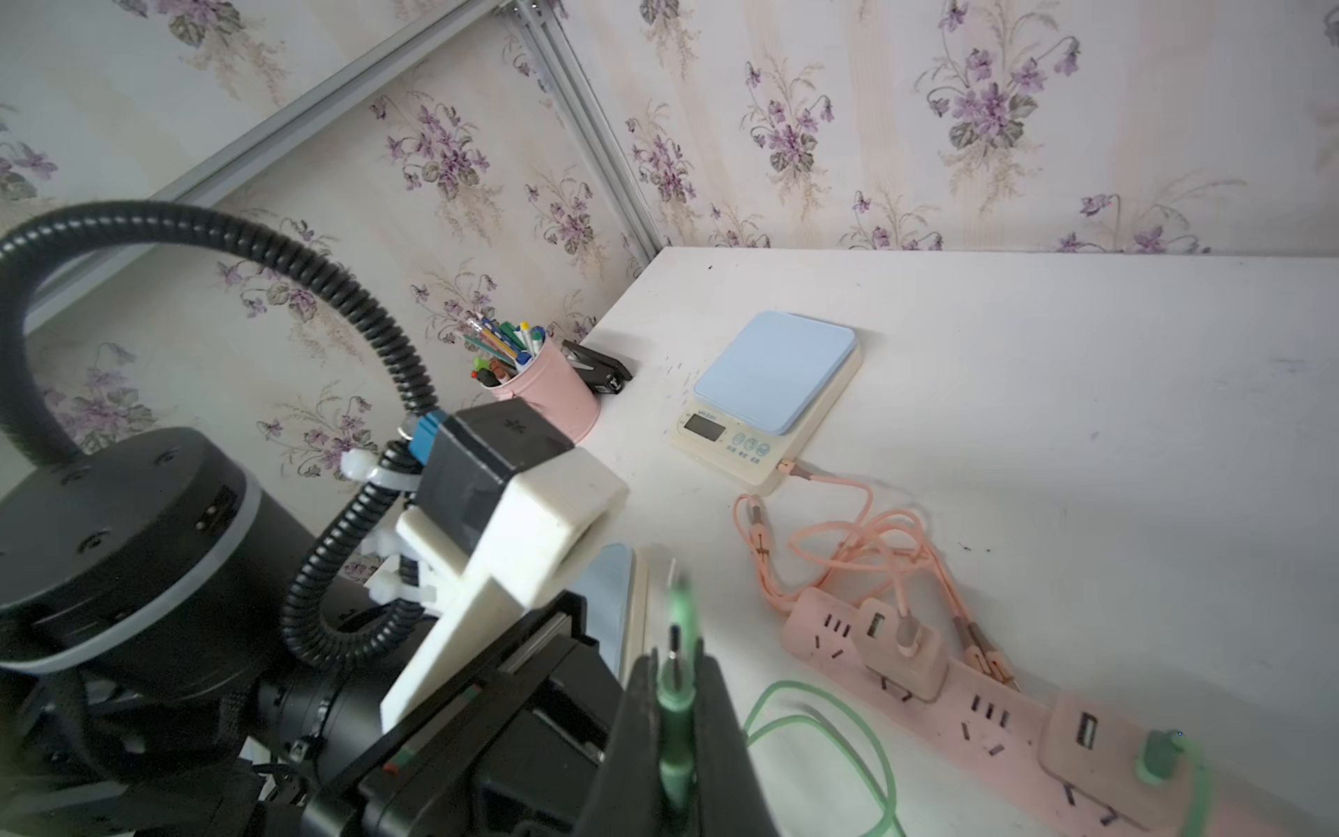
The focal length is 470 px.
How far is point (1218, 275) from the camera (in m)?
0.356
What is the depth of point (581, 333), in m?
0.820
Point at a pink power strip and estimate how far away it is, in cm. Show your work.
Pixel: (983, 722)
Opposite edges: (956, 763), (1007, 688)
Size in the image = √((1007 - 956)² + (763 - 688)²) = 91 px
True size ≈ 4.5 cm
Depth = focal length × true size / size in the image = 470 × 4.5 / 91 = 23.2 cm
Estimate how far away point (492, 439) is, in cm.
12.1
